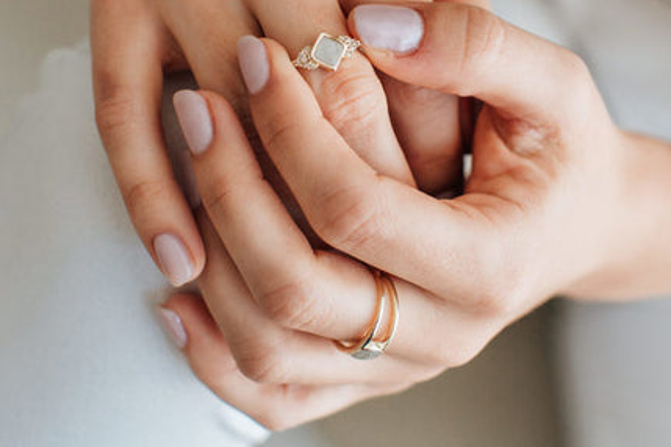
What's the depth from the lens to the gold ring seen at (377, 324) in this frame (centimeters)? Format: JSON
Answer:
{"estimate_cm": 31.0}
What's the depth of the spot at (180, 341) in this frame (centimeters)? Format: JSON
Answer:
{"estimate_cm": 33.2}
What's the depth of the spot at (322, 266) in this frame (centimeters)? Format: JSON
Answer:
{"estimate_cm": 30.5}
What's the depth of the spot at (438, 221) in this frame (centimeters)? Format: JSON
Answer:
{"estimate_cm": 30.1}
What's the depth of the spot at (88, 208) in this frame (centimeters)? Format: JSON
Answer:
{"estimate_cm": 34.2}
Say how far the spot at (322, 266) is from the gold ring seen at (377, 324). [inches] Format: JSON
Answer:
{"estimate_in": 0.7}
